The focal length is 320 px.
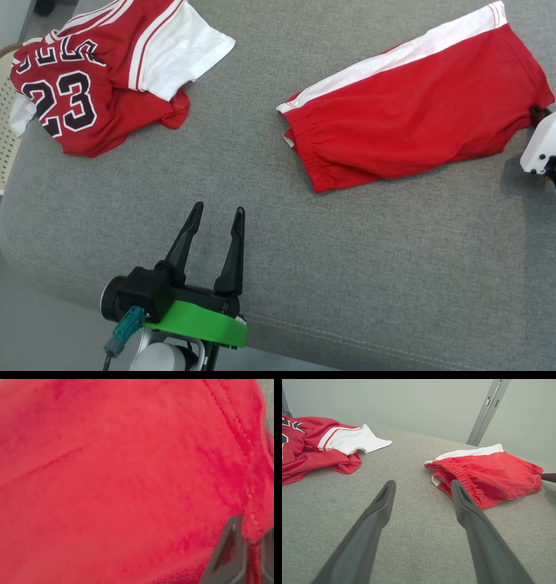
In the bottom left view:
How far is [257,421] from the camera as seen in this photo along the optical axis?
11.1 centimetres

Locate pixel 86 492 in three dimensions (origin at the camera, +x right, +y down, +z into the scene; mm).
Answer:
(-17, 4, 128)

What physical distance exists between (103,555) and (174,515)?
0.026 m

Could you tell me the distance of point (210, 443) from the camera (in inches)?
4.58

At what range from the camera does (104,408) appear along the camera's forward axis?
0.146 m

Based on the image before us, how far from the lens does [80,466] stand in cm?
13.6

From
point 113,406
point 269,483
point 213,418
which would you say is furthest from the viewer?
point 113,406

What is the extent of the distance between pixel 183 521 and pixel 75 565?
1.49 inches

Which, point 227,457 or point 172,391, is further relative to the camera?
point 172,391

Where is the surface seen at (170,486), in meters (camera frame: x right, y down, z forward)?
(0.012, 0.002, 0.115)

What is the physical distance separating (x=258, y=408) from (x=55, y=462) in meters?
0.081

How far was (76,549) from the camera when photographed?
0.386 feet

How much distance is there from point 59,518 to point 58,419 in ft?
0.151

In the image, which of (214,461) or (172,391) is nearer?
(214,461)

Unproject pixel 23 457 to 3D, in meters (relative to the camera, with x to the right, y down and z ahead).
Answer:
(-0.044, -0.009, 0.150)

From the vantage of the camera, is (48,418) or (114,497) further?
(48,418)

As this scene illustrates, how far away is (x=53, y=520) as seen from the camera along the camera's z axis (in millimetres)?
129

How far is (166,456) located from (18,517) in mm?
59

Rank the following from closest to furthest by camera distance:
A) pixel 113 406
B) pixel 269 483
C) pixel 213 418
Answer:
pixel 269 483, pixel 213 418, pixel 113 406

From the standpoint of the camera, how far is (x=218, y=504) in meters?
0.104

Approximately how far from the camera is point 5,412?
16.2cm

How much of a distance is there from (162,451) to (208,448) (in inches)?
0.71

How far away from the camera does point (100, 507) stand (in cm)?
12.2
